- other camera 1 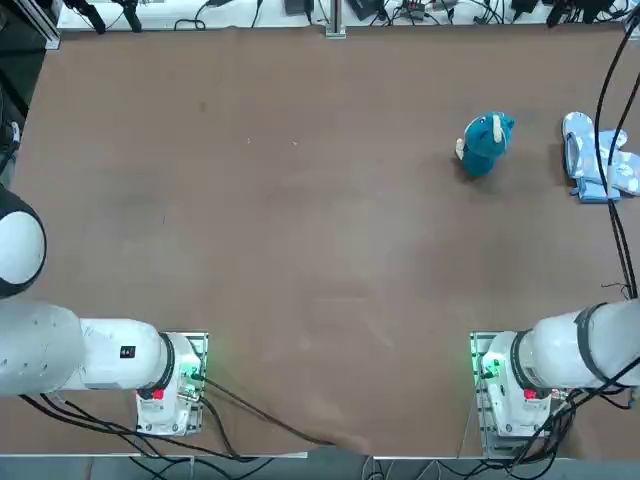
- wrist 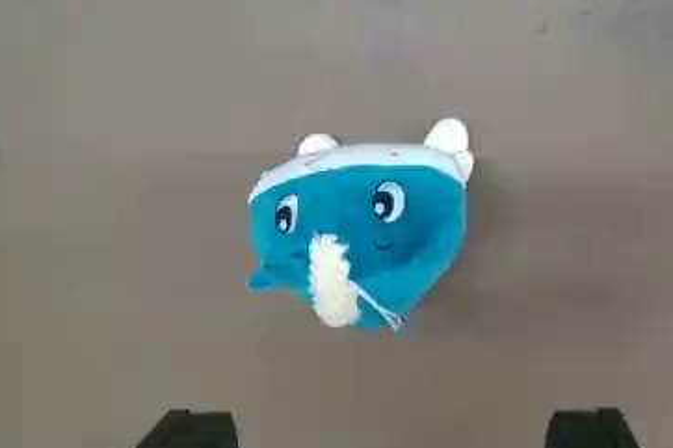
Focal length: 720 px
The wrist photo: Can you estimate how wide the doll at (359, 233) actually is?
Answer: about 5.3 inches
